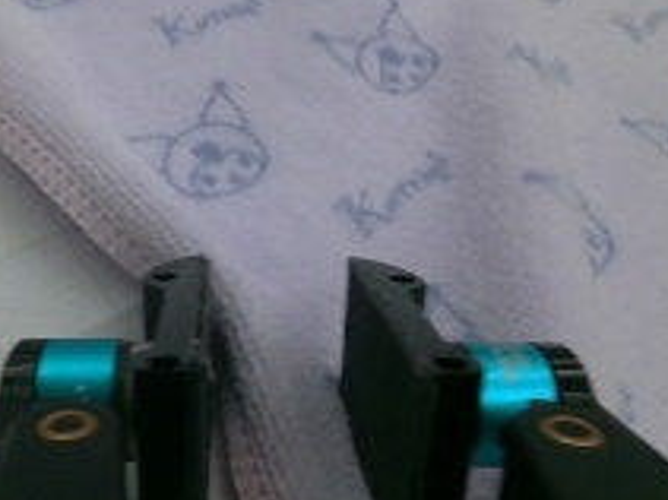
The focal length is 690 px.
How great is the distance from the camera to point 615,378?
11.3cm

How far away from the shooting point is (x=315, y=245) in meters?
0.115

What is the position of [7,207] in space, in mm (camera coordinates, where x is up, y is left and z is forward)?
(8, 57, 113)

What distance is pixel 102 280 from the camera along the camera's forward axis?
10.1 centimetres

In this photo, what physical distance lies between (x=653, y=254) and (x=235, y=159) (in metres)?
0.080

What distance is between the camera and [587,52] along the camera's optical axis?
0.616 ft

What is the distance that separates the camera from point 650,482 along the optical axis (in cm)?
6.7

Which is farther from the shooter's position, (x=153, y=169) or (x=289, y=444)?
(x=153, y=169)

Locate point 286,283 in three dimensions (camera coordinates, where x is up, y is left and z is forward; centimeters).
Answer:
(-0.5, 0.8, 10.7)

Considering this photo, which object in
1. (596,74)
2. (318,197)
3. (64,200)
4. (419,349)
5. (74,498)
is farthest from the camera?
(596,74)

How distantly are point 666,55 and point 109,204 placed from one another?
158 mm

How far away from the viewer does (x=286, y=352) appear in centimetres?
9.9

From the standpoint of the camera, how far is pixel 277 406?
0.299ft

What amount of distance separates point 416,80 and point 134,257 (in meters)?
0.085

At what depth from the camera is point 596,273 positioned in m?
0.130

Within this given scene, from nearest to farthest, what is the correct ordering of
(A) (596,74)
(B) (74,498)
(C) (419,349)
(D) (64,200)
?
(B) (74,498)
(C) (419,349)
(D) (64,200)
(A) (596,74)

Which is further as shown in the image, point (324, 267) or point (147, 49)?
point (147, 49)

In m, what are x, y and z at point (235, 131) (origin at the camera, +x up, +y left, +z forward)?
(0.022, 0.019, 0.130)

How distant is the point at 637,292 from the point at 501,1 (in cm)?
9.2

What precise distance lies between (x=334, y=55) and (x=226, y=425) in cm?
9.6

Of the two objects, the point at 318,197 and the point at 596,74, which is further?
the point at 596,74

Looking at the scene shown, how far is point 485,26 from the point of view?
0.179 metres
